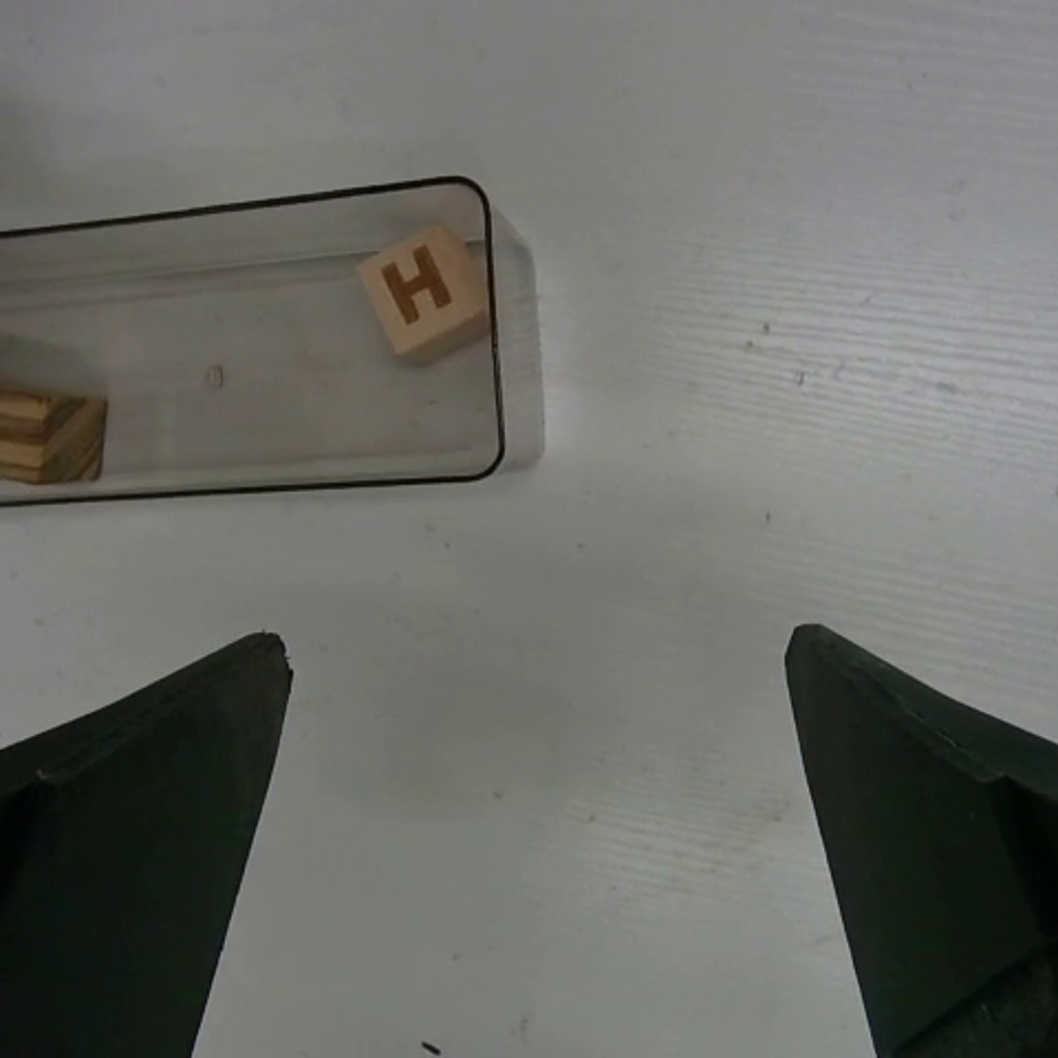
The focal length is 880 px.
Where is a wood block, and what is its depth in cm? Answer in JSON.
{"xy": [426, 287], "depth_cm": 25.1}
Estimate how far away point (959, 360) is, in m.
0.26
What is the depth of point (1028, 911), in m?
0.07
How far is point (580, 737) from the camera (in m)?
0.29
